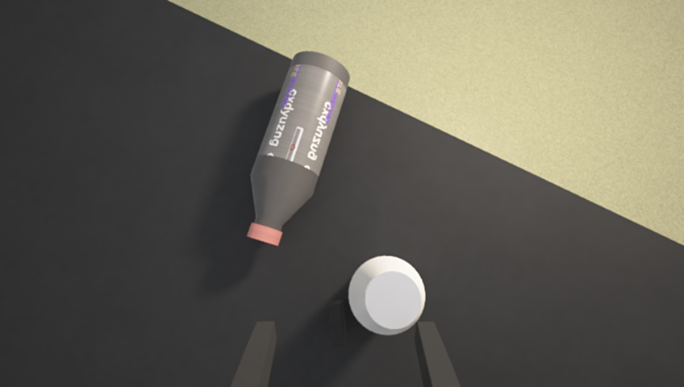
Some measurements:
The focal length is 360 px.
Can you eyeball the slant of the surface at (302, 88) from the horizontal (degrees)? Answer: 4°.
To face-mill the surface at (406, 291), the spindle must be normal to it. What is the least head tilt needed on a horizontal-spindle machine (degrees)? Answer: 90°.
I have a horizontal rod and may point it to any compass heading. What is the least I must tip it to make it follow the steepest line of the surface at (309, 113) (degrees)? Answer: 20°.
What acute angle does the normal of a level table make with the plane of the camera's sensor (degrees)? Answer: 77°.
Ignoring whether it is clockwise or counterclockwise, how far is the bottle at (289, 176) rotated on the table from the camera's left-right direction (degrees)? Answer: 73°.
